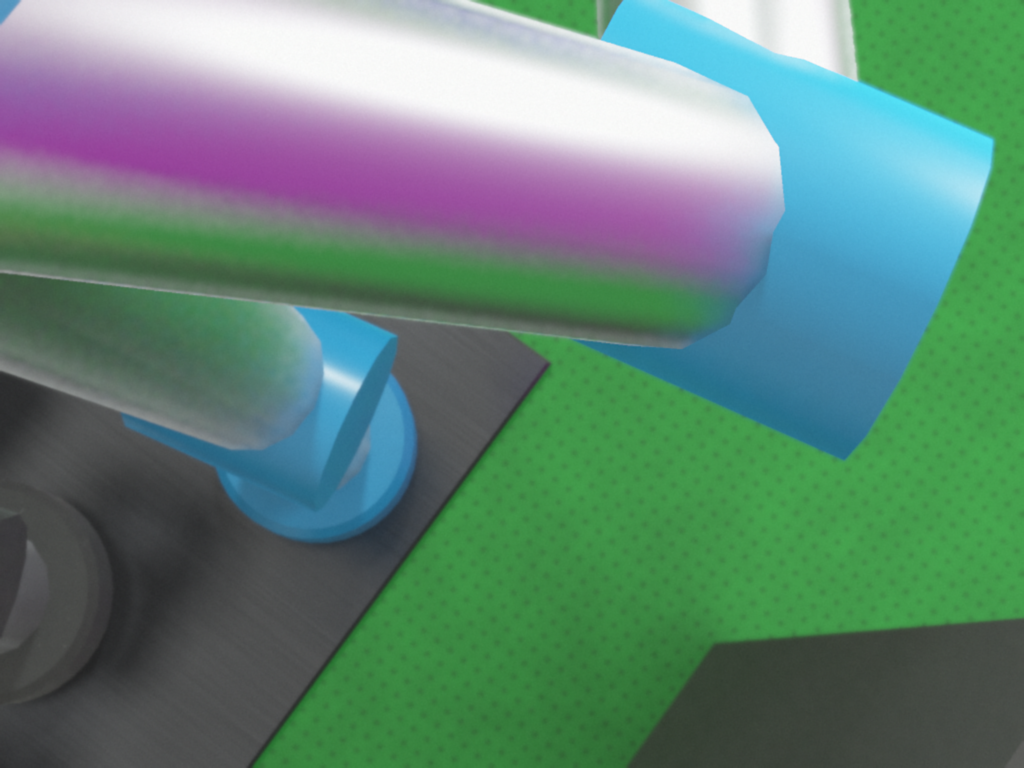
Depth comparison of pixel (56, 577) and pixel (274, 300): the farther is pixel (56, 577).
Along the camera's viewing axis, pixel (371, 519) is 77 cm out.
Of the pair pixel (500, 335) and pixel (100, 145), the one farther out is pixel (500, 335).
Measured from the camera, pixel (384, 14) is 25 cm away.
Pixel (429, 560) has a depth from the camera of 175 cm.
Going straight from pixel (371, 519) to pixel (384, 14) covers 54 cm.
